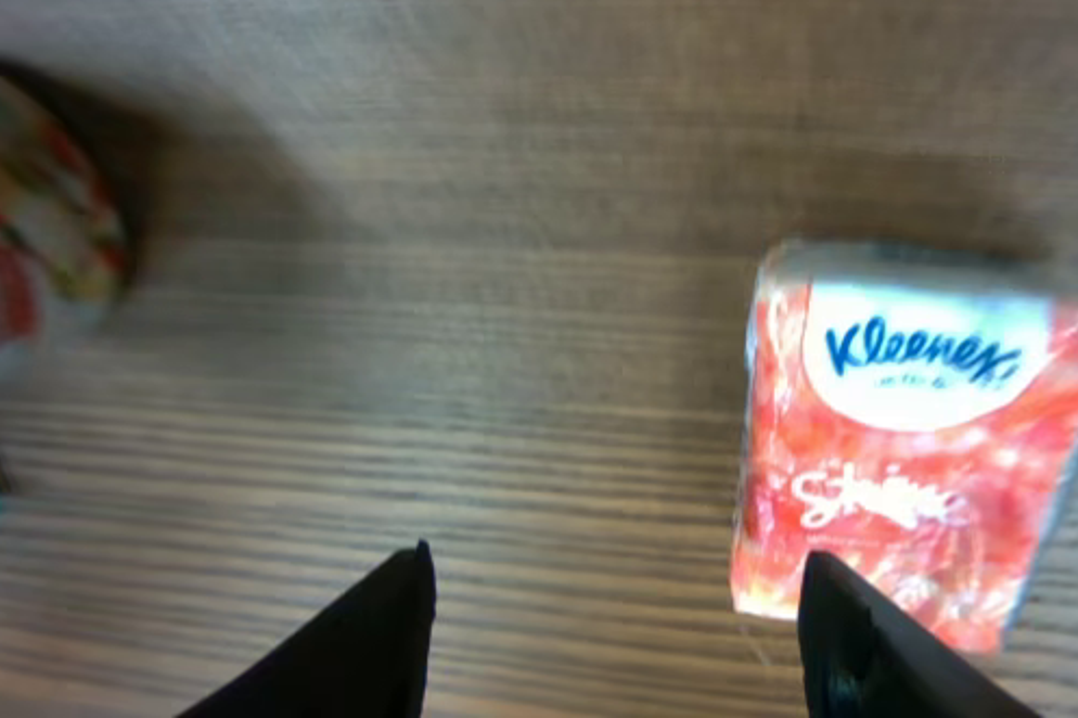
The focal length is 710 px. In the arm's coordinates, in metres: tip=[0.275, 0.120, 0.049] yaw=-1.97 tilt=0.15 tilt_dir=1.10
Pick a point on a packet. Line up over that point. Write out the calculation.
Packet: at (929, 359)
Where the gripper would land: (660, 371)
Error right in the image ≈ 0.045 m
Error up in the image ≈ 0.020 m
Image right, in the arm's axes = (cos(yaw), sin(yaw)) = (cos(-1.97), sin(-1.97)) = (-0.389, -0.921)
Image up, in the arm's axes = (-sin(yaw), cos(yaw)) = (0.921, -0.389)
Move = error right * image right + error up * image up = 0.045 * (-0.389, -0.921) + 0.020 * (0.921, -0.389) = (0.001, -0.049) m
New position = tip + move = (0.275, 0.120) + (0.001, -0.049) = (0.276, 0.071) m
Length of the move = sqrt(0.001^2 + (-0.049)^2) = 0.049 m
Lined up before the move (within 0.02 m)? 0.049 >= 0.02, so no
